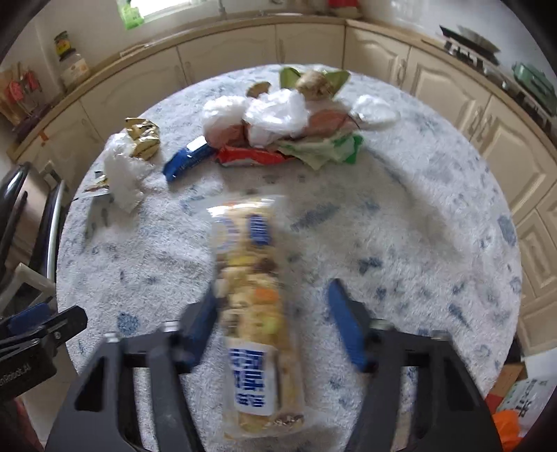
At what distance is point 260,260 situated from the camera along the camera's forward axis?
10.4 centimetres

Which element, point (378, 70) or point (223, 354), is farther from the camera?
point (378, 70)

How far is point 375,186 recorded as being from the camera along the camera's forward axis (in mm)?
159

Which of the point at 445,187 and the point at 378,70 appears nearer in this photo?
the point at 445,187

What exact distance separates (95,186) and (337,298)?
0.767 ft

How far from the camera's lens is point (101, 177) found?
7.29 inches

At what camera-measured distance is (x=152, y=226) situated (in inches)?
6.09

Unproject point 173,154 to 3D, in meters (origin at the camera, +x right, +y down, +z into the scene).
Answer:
(-0.106, -0.078, 0.201)

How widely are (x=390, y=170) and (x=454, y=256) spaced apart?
0.307 feet

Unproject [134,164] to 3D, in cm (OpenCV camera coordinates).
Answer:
(-13.1, -6.0, 16.6)

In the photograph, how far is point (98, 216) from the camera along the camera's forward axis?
0.168m

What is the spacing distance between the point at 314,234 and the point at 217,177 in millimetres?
94

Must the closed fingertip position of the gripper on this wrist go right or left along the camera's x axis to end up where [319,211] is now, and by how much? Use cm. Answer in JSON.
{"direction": "right", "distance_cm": 3.1}

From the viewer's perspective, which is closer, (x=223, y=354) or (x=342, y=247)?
(x=223, y=354)

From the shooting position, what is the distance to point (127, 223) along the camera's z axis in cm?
15.8

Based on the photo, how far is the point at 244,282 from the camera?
9.7 cm

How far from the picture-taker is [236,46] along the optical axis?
63.4cm

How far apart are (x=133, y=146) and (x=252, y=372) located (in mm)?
219

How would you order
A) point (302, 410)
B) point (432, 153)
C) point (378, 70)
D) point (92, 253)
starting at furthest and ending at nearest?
point (378, 70)
point (432, 153)
point (92, 253)
point (302, 410)

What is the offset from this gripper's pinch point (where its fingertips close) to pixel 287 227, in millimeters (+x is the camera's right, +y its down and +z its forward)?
(8, -37, 16)

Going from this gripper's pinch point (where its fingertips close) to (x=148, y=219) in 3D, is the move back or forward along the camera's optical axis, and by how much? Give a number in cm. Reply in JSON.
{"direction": "forward", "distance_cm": 2.9}

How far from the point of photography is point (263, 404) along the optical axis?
2.70 inches

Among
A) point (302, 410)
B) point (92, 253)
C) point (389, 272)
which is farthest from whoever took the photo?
point (92, 253)

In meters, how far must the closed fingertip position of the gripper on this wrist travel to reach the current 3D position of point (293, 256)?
0.022

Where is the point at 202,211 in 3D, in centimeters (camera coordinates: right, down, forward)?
(-5.4, -1.2, 15.7)

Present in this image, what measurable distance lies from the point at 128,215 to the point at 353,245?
187 mm

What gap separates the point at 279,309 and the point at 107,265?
0.488 ft
